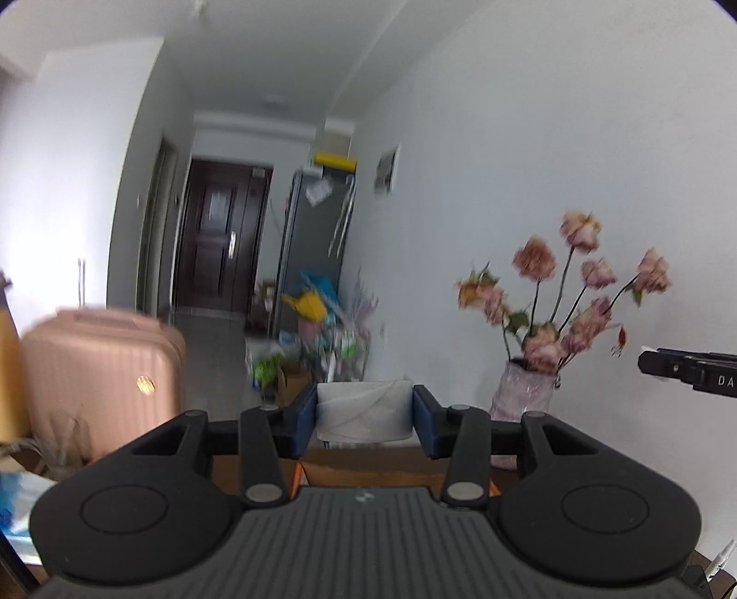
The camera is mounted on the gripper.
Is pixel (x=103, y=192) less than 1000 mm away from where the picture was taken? No.
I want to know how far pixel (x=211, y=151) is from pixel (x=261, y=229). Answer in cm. About 130.8 cm.
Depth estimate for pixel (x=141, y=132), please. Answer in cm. About 207.8 cm.
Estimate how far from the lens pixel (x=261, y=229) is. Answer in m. About 4.375 m.
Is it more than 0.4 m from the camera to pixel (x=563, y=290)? Yes.
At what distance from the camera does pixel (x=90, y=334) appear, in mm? About 387 mm.
